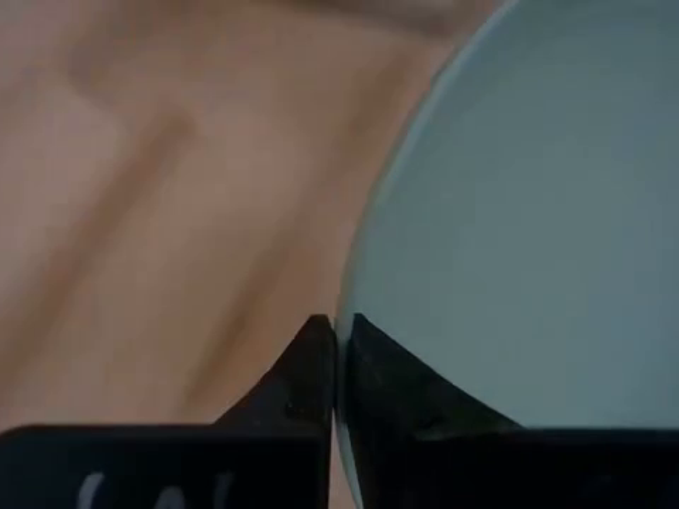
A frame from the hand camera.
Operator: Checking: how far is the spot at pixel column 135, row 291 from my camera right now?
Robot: 21.5 cm.
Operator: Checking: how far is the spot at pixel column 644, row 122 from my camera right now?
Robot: 14.7 cm.
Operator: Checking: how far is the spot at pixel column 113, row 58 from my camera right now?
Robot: 22.7 cm.
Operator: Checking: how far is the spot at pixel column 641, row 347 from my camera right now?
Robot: 16.9 cm.
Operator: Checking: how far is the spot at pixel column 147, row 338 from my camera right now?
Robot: 21.6 cm.
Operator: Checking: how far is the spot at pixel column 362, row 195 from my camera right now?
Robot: 29.8 cm.
